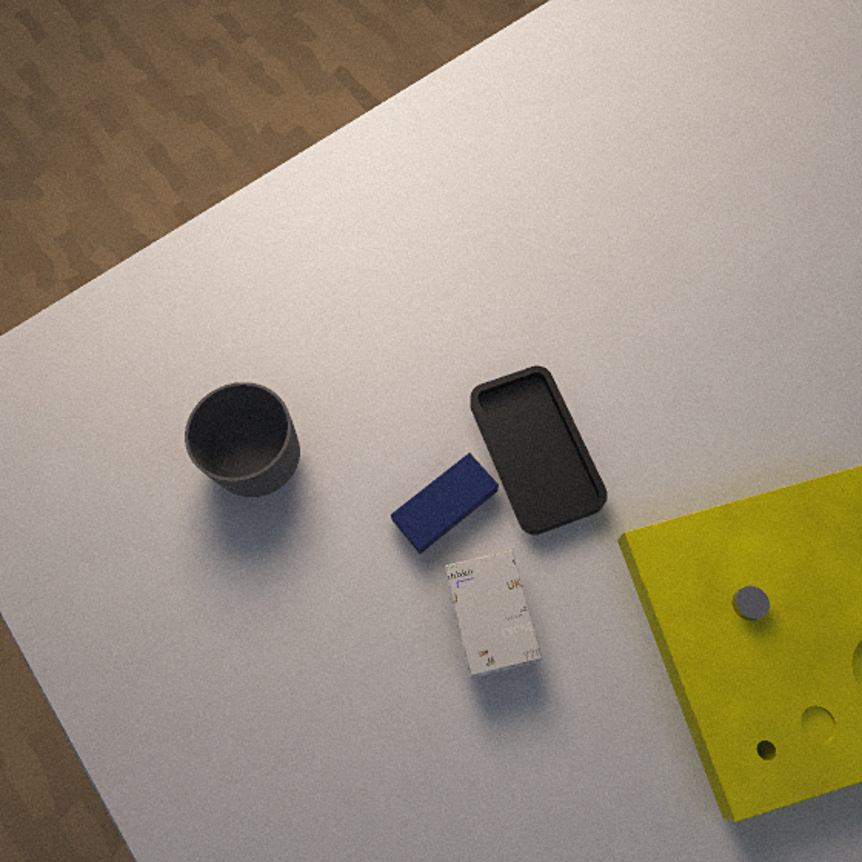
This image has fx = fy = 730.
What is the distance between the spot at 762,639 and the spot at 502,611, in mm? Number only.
157
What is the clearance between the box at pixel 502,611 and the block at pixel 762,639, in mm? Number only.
72
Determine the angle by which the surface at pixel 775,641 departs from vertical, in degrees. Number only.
90
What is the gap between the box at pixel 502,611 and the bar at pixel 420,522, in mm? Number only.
20
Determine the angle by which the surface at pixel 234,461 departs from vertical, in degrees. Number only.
90
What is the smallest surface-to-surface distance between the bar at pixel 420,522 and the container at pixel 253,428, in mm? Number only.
76
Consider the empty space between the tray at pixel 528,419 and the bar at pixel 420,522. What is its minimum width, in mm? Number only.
5
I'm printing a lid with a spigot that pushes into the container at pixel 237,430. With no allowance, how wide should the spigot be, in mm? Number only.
65
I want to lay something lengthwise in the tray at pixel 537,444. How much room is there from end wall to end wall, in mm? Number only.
102
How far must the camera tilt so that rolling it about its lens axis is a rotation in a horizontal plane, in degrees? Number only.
22
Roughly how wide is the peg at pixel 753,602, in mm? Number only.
20
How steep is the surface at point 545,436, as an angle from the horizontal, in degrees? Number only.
0
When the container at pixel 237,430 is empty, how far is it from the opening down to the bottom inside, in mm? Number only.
40
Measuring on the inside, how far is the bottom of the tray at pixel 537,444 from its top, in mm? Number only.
8
